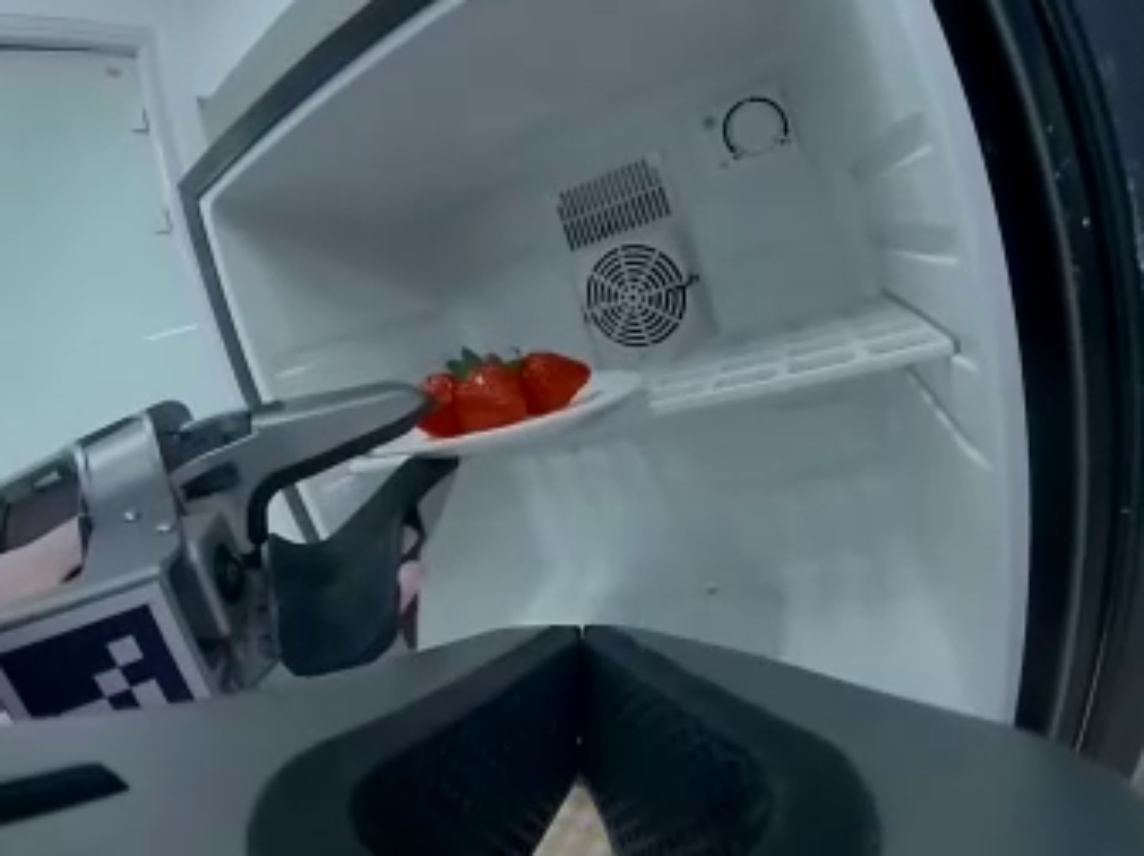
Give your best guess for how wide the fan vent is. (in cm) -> around 8.2 centimeters
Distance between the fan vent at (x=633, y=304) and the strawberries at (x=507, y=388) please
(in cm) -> around 19.0 centimeters
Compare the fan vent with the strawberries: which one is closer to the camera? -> the strawberries
